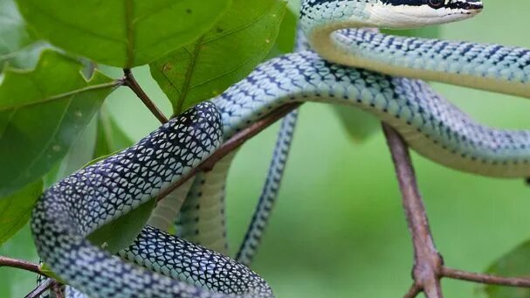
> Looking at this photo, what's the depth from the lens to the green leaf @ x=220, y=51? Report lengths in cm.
36 cm
